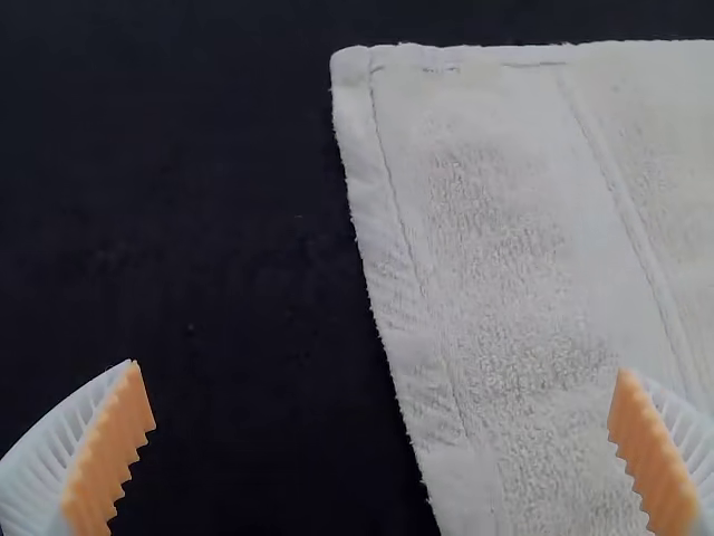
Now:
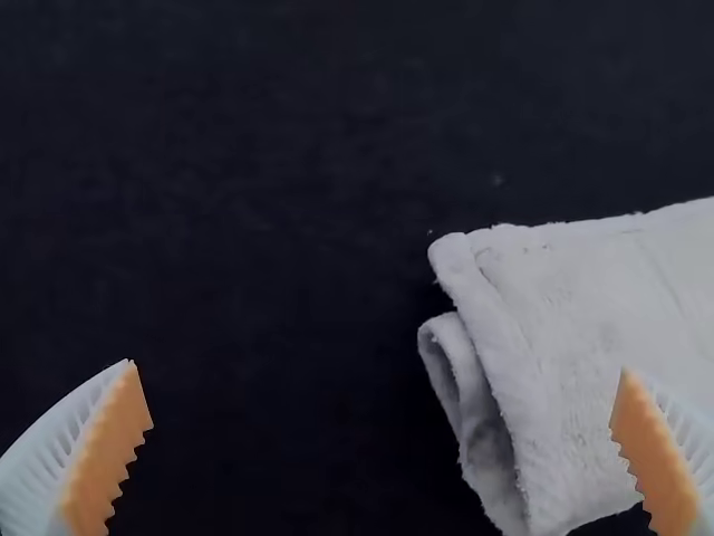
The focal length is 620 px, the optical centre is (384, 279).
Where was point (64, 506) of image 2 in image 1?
on the gripper
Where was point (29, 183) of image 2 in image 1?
out of view
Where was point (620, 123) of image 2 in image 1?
out of view
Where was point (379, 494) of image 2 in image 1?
out of view
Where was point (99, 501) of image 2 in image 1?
on the gripper
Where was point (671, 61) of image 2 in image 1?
out of view
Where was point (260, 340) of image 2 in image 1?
out of view
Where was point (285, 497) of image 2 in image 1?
out of view
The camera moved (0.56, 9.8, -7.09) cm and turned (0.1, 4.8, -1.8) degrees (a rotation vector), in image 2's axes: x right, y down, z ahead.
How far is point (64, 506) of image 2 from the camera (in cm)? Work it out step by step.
Same point in image 1: it moves with the camera, so can't triangulate
Depth by eye: about 7.0 cm
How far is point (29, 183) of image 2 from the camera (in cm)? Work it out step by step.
Same point in image 1: out of view, so can't triangulate
Depth by eye: about 19.3 cm
